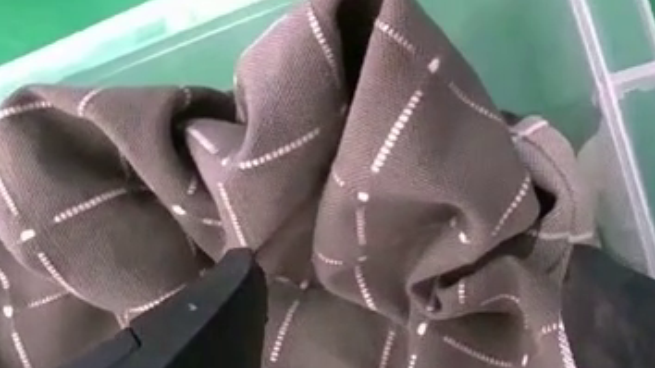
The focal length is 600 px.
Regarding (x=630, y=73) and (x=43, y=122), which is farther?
(x=43, y=122)

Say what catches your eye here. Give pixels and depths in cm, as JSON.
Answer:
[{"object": "dark checked towel", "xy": [370, 189], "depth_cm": 13.0}]

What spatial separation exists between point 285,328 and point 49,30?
0.271 meters

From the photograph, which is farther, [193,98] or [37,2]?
[37,2]

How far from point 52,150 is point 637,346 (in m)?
0.141

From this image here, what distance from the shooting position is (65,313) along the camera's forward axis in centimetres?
19.2

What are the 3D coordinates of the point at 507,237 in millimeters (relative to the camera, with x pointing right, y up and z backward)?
(41, -12, -136)

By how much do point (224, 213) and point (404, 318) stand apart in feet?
0.202

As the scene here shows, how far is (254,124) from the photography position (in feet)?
0.434

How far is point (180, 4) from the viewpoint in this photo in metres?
0.151

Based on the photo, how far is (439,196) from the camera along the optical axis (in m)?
0.127

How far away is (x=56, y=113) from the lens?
15.9 centimetres

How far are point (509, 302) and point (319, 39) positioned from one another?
0.265 feet

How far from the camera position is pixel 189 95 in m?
0.163

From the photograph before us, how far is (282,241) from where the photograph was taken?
6.35 inches

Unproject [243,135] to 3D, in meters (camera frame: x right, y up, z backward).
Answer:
(-0.020, 0.012, -0.147)

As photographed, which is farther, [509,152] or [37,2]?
[37,2]

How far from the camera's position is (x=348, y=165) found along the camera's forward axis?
13.0 cm
